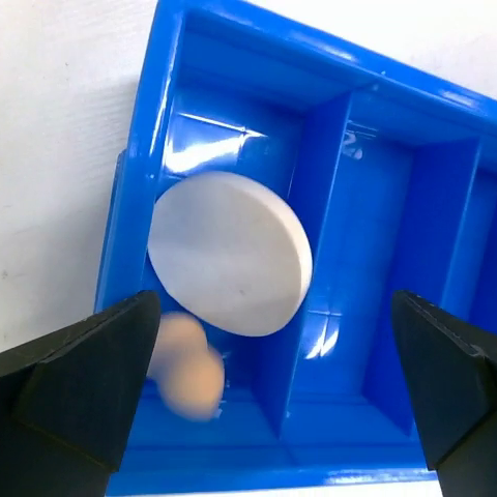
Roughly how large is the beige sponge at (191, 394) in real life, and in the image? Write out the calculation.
Actual size ≈ 3.5 cm
Edges: (191, 350), (191, 419)
Apparent size = 419 - 350 = 69 px
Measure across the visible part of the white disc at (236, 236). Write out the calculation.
Actual size ≈ 7.8 cm
Edges: (194, 314), (265, 186)
Apparent size = √((265 - 194)² + (314 - 186)²) = 146 px
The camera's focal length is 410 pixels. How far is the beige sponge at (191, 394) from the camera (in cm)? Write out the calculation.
Distance = focal length × actual size / apparent size = 410 × 3.5 / 69 = 20.8 cm
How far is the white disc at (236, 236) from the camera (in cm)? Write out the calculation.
Distance = focal length × actual size / apparent size = 410 × 7.8 / 146 = 21.9 cm
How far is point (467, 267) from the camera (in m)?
0.30
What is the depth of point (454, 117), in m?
0.20
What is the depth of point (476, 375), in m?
0.08
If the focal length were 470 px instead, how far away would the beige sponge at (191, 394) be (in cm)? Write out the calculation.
Distance = focal length × actual size / apparent size = 470 × 3.5 / 69 = 23.8 cm
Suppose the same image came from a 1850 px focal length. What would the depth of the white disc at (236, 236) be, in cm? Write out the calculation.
Distance = focal length × actual size / apparent size = 1850 × 7.8 / 146 = 98.8 cm
